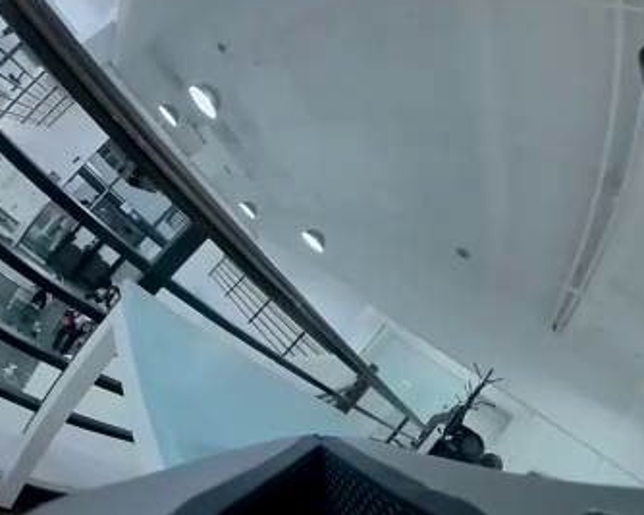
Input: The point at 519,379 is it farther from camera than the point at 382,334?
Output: No
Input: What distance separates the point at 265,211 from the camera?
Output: Roughly 20.9ft
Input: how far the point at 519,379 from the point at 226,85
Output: Roughly 19.8ft
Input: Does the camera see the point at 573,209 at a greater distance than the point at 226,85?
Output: No
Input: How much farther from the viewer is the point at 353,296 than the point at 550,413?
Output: Roughly 9.9ft
